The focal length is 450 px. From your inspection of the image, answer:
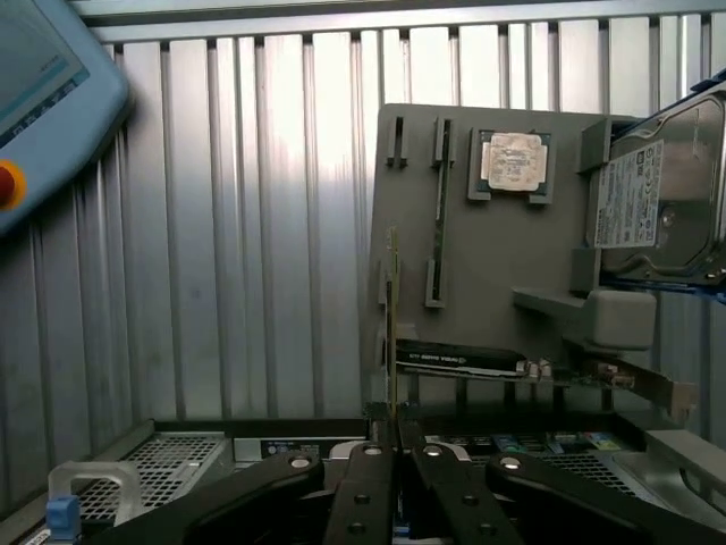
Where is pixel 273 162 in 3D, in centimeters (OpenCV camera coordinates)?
(-7.3, -9.6, 37.1)

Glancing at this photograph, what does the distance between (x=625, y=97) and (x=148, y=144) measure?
0.394m

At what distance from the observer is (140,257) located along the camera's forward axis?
0.377 meters

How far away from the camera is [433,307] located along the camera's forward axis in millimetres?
358

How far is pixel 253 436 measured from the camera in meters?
0.361

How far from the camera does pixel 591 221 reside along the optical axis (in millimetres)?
336

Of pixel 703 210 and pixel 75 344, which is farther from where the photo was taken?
pixel 75 344

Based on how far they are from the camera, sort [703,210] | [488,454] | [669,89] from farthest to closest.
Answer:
[669,89] → [488,454] → [703,210]

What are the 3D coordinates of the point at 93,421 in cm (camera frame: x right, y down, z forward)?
(-23.2, 12.4, 38.3)

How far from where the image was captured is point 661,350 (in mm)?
364

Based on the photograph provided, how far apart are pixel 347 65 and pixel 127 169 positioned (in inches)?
8.04

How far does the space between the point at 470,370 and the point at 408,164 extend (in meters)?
0.168

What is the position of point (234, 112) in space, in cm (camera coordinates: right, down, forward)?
(-10.6, -13.8, 37.1)

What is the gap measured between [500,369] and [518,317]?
0.276 ft

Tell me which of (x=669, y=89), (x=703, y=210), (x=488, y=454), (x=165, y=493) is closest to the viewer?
(x=703, y=210)

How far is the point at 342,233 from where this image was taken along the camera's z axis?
0.370 m

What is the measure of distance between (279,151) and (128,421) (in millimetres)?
265

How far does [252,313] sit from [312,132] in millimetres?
159

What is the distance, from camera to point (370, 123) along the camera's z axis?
366 mm

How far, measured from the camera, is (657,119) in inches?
10.50

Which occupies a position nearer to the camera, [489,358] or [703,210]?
[703,210]

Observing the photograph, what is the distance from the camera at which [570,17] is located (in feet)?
1.171
